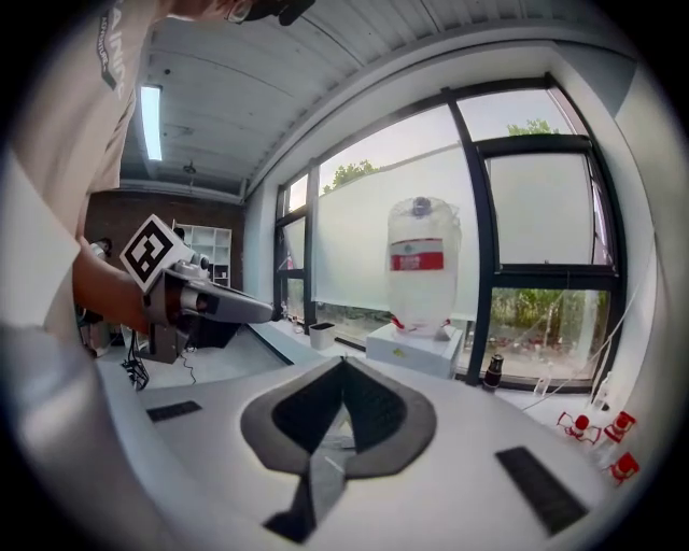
From where this photo was taken, how far away is the large bottle at (x=422, y=264)?
1: 18.4 in
2: 56.4 in
3: 98.6 in
4: 32.2 in
Answer: 1
I need to know: is the point at (x=403, y=300) over 30 in from the camera?
1: Yes
2: No
Answer: 2
Quick one: depth of the point at (x=447, y=209)?
1: 72.1 in
2: 36.8 in
3: 141.1 in
4: 18.8 in
Answer: 4
Which is nearest the camera out of the point at (x=422, y=362) and the point at (x=292, y=254)?
1: the point at (x=422, y=362)
2: the point at (x=292, y=254)
Answer: 1
